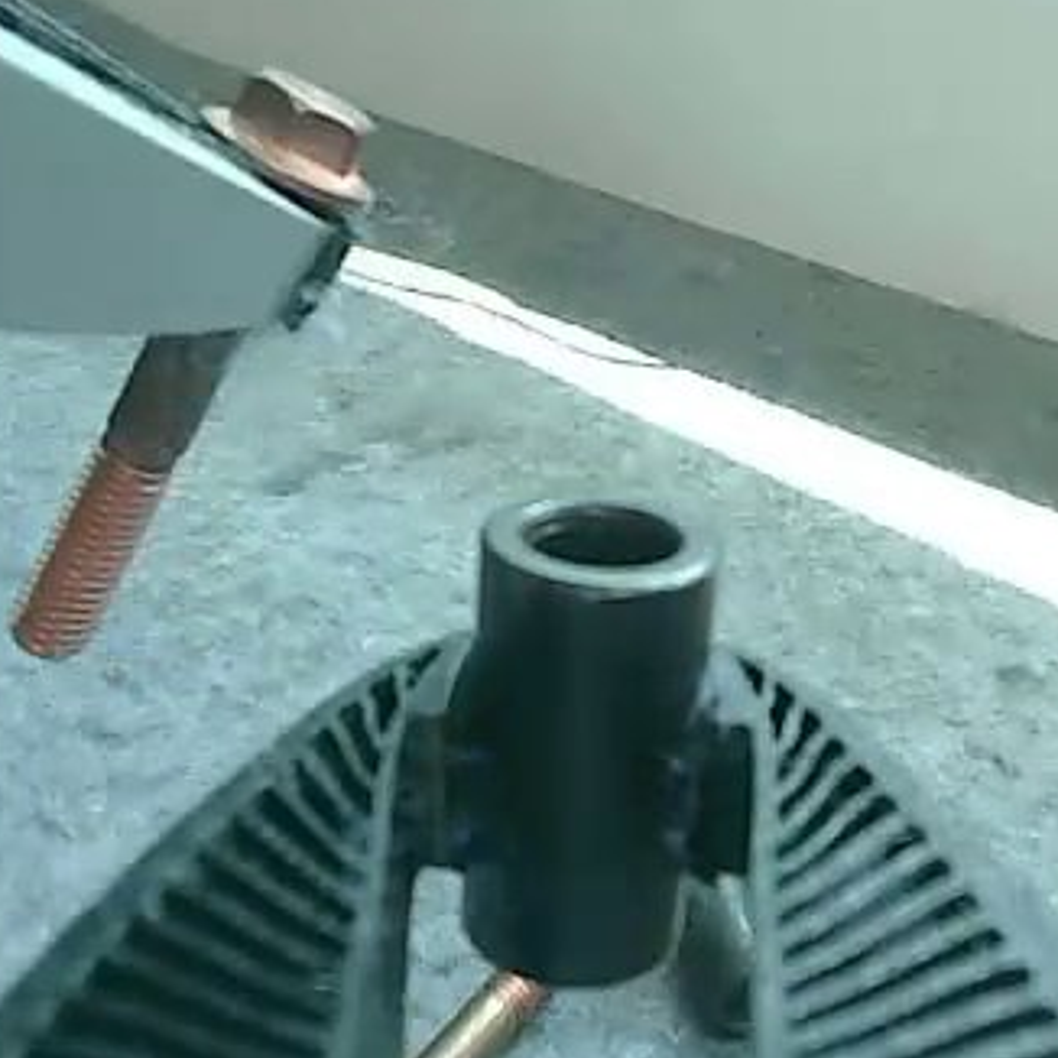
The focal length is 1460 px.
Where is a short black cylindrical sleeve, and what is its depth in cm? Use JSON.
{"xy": [602, 608], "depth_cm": 10.5}
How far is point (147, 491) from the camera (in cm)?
17.2
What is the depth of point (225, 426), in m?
0.407
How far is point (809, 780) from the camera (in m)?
0.106
